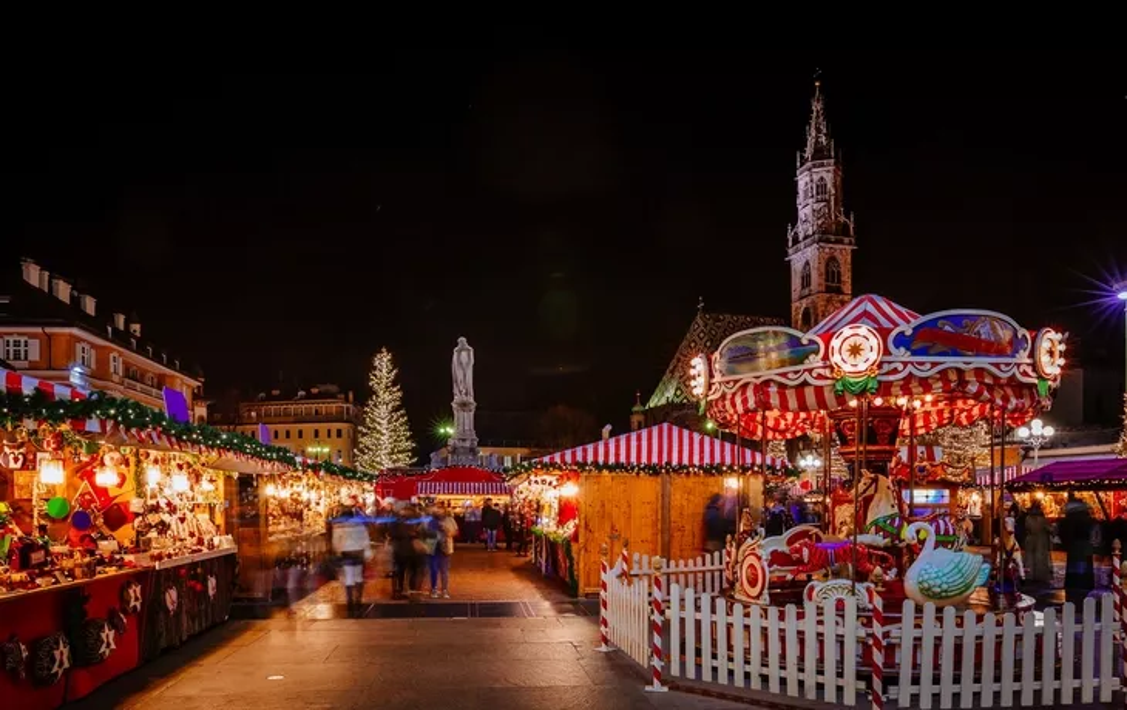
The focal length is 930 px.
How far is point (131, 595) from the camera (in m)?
9.398
